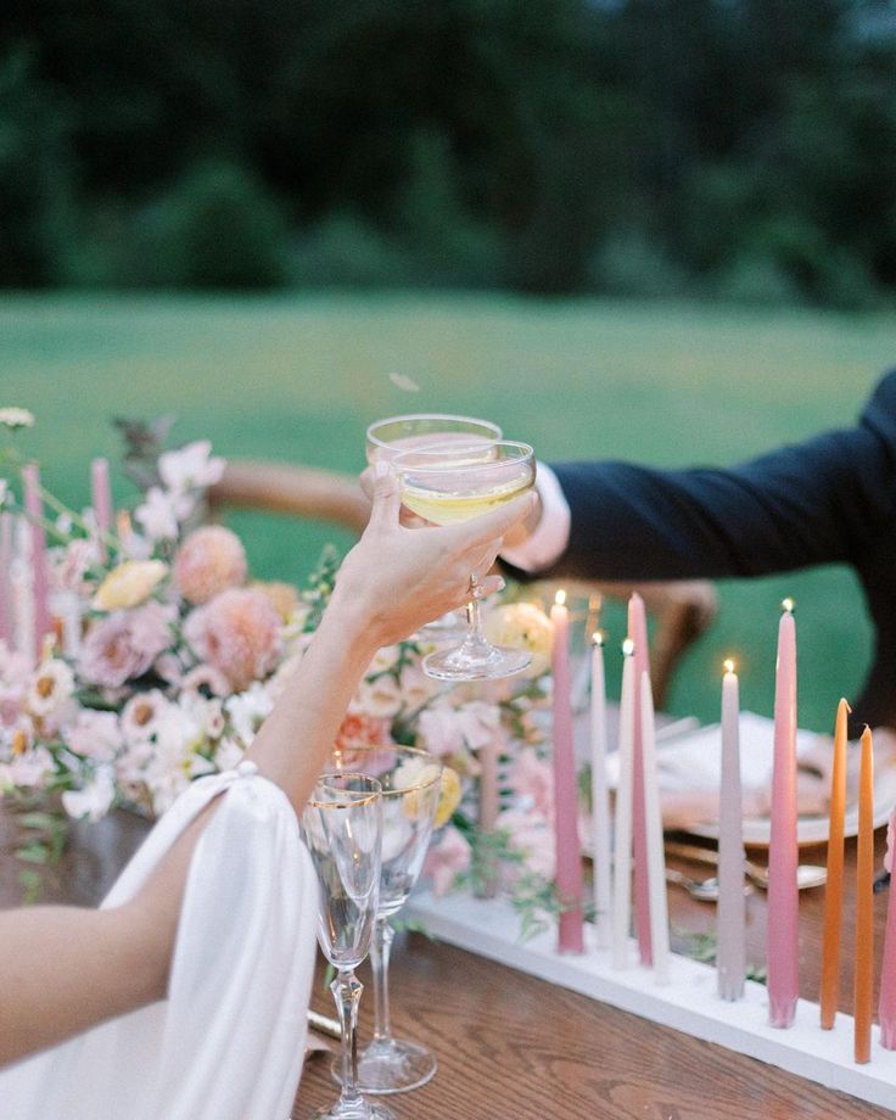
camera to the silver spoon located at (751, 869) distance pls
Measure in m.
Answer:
1.57
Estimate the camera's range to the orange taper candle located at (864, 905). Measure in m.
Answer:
1.32
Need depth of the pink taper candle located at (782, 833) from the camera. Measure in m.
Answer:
1.35
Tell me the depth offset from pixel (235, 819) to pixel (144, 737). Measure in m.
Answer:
0.39
